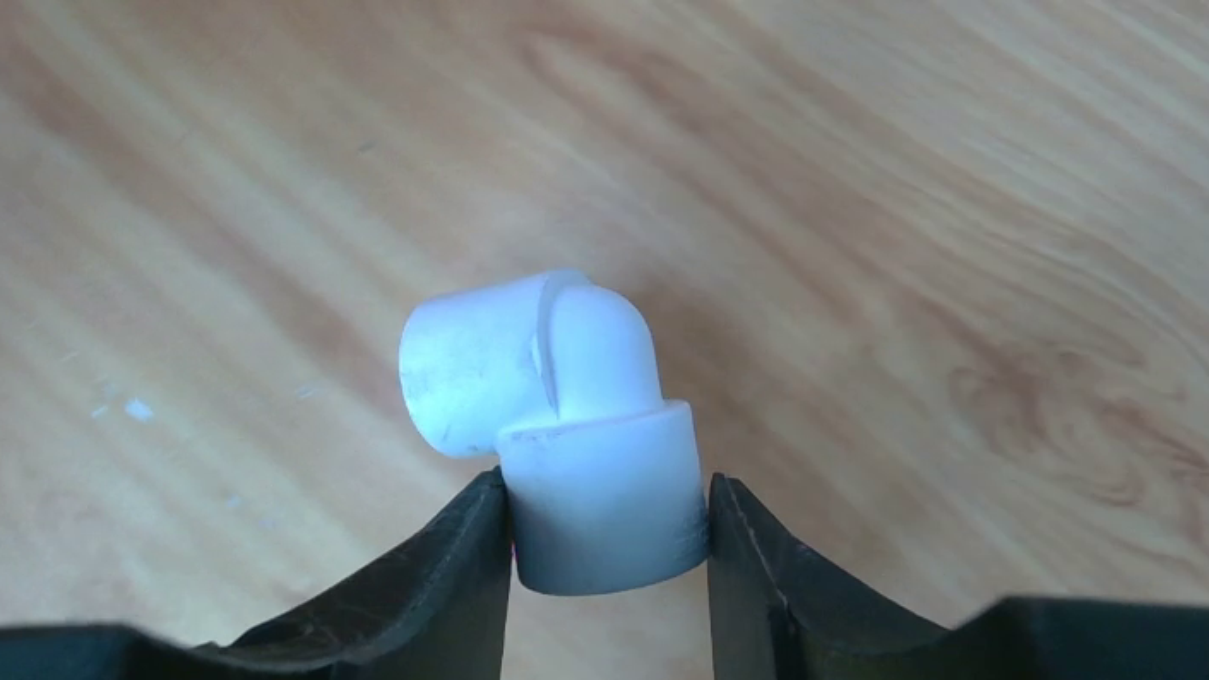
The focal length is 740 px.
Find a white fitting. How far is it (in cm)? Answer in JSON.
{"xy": [526, 351], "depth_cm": 13.0}
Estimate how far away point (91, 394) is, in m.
0.210
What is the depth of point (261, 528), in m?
0.203
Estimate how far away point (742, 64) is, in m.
0.164
